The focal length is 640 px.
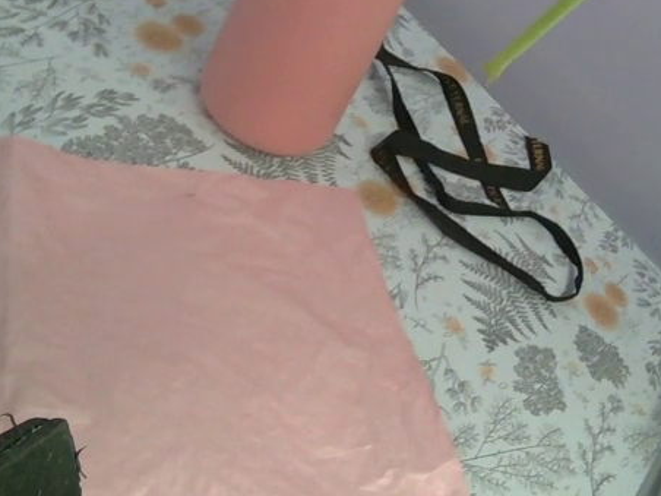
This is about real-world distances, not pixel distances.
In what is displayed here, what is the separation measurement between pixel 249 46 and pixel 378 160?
0.572 ft

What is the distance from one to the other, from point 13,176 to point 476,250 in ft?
1.228

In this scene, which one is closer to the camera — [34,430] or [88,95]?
[34,430]

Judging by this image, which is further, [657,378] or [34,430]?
[657,378]

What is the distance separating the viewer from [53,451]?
0.306ft

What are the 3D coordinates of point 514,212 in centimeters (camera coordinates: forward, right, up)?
(63.2, 18.6, 3.6)

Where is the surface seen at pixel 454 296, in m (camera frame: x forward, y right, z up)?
(0.528, 0.104, -0.040)

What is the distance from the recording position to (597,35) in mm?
734

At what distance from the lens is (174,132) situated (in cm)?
50.1

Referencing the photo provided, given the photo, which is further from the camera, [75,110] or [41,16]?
[41,16]

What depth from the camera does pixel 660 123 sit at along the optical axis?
0.722 m

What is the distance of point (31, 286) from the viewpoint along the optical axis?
0.371m

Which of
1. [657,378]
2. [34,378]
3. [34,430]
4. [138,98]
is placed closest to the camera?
[34,430]

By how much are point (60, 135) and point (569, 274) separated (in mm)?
470

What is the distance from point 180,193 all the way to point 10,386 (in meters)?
0.178

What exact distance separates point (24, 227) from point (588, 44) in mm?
656

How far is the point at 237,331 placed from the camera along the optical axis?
417mm

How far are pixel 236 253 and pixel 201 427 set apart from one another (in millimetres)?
131

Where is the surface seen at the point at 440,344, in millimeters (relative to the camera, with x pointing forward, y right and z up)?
(489, 86, -74)

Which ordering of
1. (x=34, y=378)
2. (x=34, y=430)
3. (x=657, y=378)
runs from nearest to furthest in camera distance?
(x=34, y=430) < (x=34, y=378) < (x=657, y=378)

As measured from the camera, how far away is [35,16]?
509 mm

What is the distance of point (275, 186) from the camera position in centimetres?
51.2

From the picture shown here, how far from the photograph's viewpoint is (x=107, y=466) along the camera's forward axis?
33.6cm
